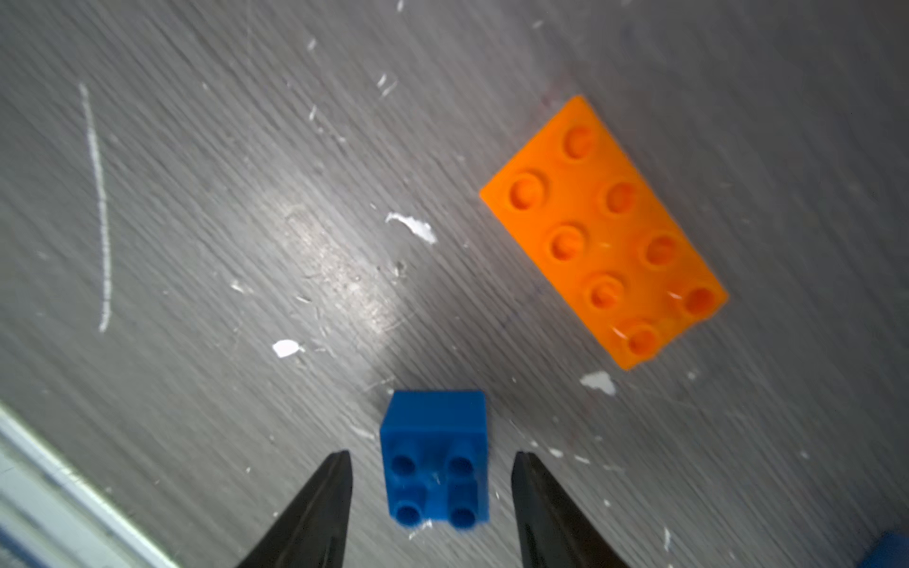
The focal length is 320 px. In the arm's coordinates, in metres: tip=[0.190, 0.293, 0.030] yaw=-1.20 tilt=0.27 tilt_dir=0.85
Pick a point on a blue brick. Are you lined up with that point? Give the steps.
Blue brick: at (434, 463)
Going straight down, the gripper lands at: (445, 467)
Gap right in the picture ≈ -0.003 m
Gap up in the picture ≈ 0.003 m
Picture right, in the arm's axes = (cos(yaw), sin(yaw)) = (cos(-1.20), sin(-1.20)) = (0.362, -0.932)
Picture up, in the arm's axes = (-sin(yaw), cos(yaw)) = (0.932, 0.362)
Move = gap right × picture right + gap up × picture up = -0.003 × (0.362, -0.932) + 0.003 × (0.932, 0.362) = (0.002, 0.004) m
Goal = tip + move = (0.190, 0.293) + (0.002, 0.004) = (0.192, 0.297) m
Length of the move = √(0.002² + 0.004²) = 0.004 m
Lined up (within 0.02 m)? 0.004 < 0.02, so yes
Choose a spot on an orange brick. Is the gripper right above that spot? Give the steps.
Orange brick: at (604, 231)
Going straight down, the gripper lands at: (445, 467)
Gap right in the picture ≈ 0.038 m
Gap up in the picture ≈ 0.066 m
Picture right, in the arm's axes = (cos(yaw), sin(yaw)) = (cos(-1.20), sin(-1.20)) = (0.362, -0.932)
Picture up, in the arm's axes = (-sin(yaw), cos(yaw)) = (0.932, 0.362)
Move = gap right × picture right + gap up × picture up = 0.038 × (0.362, -0.932) + 0.066 × (0.932, 0.362) = (0.075, -0.012) m
Goal = tip + move = (0.190, 0.293) + (0.075, -0.012) = (0.265, 0.281) m
Length of the move = √(0.075² + (-0.012)²) = 0.076 m
Lined up (within 0.02 m)? 0.076 ≥ 0.02, so no
